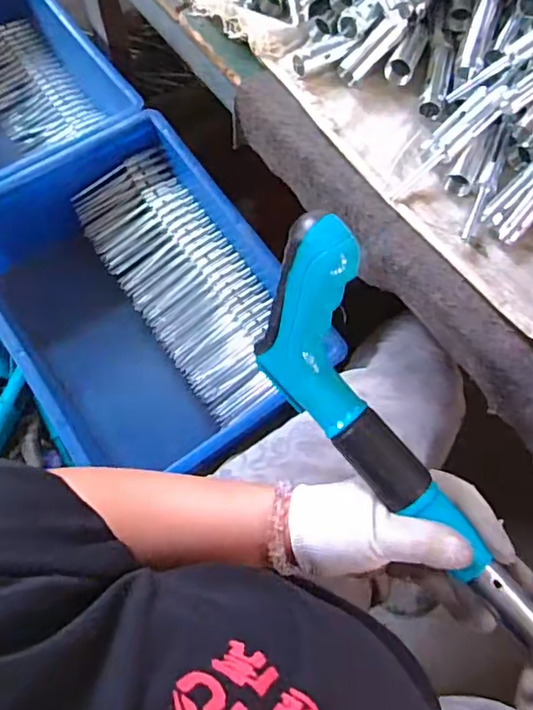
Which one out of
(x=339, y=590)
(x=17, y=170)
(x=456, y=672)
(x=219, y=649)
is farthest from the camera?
(x=456, y=672)

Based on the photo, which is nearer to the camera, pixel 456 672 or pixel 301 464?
pixel 301 464

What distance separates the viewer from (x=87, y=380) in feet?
2.37

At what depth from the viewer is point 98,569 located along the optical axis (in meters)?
0.27

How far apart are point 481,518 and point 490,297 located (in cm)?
17.8

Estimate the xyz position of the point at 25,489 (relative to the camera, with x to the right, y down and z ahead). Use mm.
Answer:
(-142, 79, 338)

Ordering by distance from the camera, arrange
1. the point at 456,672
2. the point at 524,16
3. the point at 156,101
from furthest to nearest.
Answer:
the point at 156,101
the point at 456,672
the point at 524,16

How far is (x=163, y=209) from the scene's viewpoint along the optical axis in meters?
0.70

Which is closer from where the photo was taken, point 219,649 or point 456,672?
point 219,649

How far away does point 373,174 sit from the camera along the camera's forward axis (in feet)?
1.55

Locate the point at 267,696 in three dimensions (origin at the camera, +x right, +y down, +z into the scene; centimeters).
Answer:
(0.1, 14.0, 23.7)

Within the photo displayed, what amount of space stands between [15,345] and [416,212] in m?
0.42

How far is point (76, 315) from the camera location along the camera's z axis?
750 mm

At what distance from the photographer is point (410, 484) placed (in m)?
0.34

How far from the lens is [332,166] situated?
47.6cm

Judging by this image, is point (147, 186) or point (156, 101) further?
point (156, 101)

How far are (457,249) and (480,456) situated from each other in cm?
72.0

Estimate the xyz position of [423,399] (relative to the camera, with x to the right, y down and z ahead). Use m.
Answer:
(0.153, 0.043, 0.544)

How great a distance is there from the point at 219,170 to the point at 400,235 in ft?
2.29

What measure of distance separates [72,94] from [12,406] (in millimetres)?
501

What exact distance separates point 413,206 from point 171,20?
31.0 centimetres

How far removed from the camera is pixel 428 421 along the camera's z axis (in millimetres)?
543

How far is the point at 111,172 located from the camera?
72.2 cm
